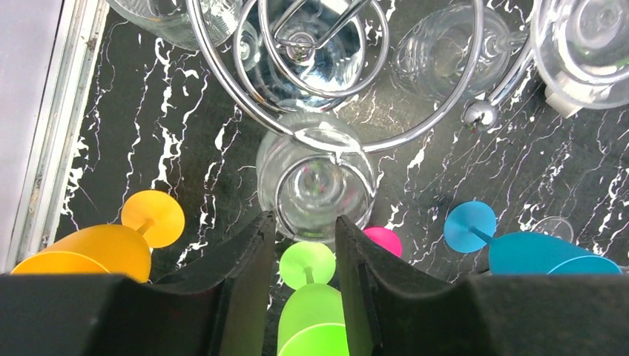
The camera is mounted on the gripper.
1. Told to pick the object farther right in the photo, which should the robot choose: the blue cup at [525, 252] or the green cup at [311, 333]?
the blue cup
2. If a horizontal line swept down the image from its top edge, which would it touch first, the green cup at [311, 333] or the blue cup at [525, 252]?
the blue cup
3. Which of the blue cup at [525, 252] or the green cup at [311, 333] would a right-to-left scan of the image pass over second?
the green cup
